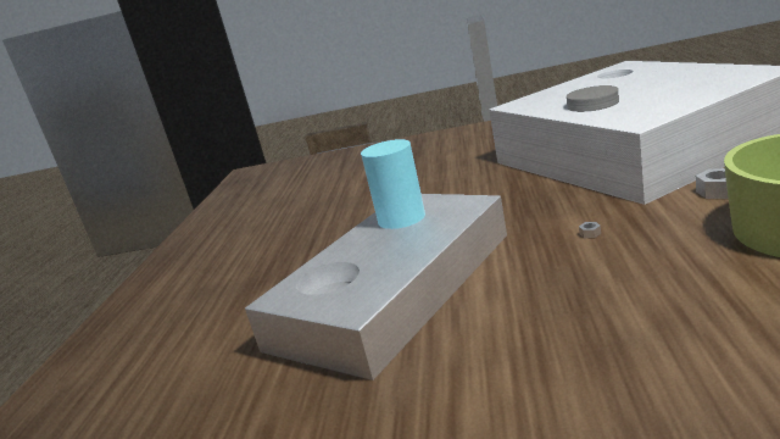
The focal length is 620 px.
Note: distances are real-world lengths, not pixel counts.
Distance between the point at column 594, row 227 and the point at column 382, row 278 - 0.121 m
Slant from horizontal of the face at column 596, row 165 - 90 deg
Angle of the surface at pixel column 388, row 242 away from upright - 90 deg
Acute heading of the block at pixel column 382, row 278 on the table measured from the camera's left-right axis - 56 deg
